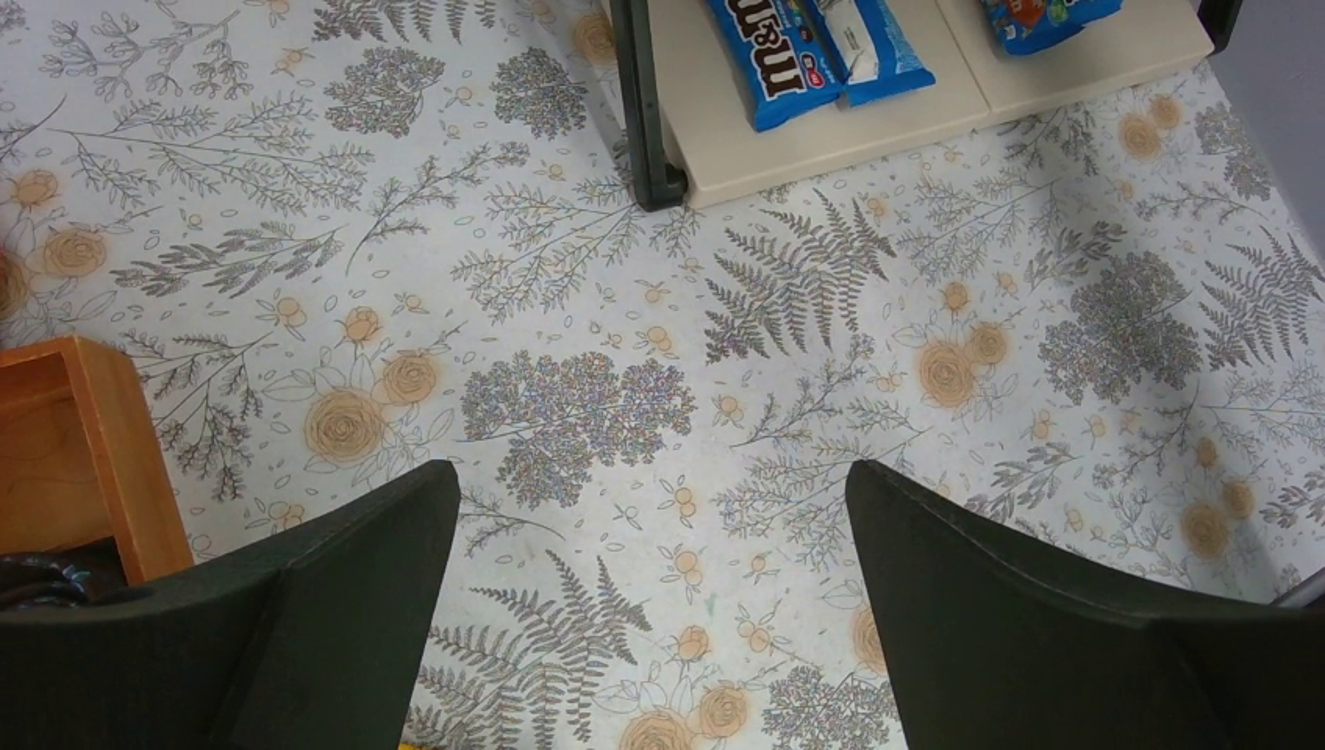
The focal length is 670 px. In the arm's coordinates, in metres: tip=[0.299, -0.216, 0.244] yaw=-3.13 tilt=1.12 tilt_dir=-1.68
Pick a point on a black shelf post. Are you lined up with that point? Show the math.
Black shelf post: pixel (641, 110)
Where the gripper would land if it went straight down: (561, 512)
Error right in the image ≈ 0.030 m
Error up in the image ≈ 0.215 m
Image right, in the arm's axes = (cos(yaw), sin(yaw)) = (cos(-3.13), sin(-3.13)) = (-1.000, -0.012)
Image up, in the arm's axes = (-sin(yaw), cos(yaw)) = (0.012, -1.000)
Move = error right × image right + error up × image up = 0.030 × (-1.000, -0.012) + 0.215 × (0.012, -1.000) = (-0.027, -0.215) m
New position = tip + move = (0.299, -0.216) + (-0.027, -0.215) = (0.272, -0.431) m
Distance to move = √((-0.027)² + (-0.215)²) = 0.217 m
Lined up (within 0.02 m)? 0.217 ≥ 0.02, so no
